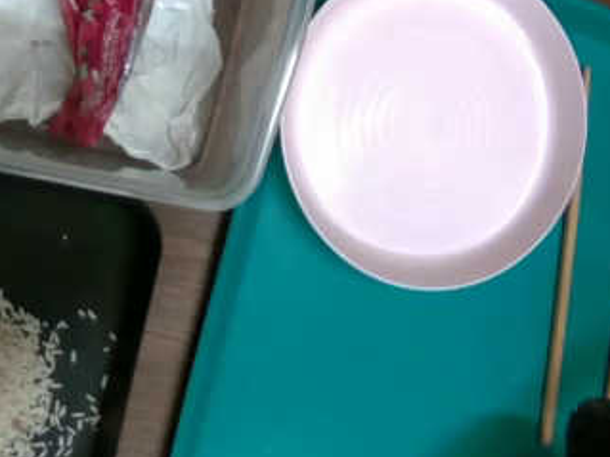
[request] camera distance: the surface at (555, 282) less than the surface at (150, 408)?
[reply] No.
[request] The surface at (109, 29) and the surface at (322, 54): how much farther off is the second one in inches? No need to be exact. Just the number.
[reply] 2
[request] Could you tell me how far apart the surface at (444, 31) and the surface at (329, 195) really are in inches? No need to be exact. Just the number.
[reply] 5
[request] From this vantage point, how far off is the surface at (503, 130) in inches? No need to be exact. Just the number.
[reply] 15
[request] Please tell me the depth of the surface at (329, 195) as seen from the camera. Report lengths in inches. No need to be exact. Just the number.
[reply] 14
[request] Find the depth of the surface at (444, 31). Report lengths in inches. No need to be exact. Just the number.
[reply] 14
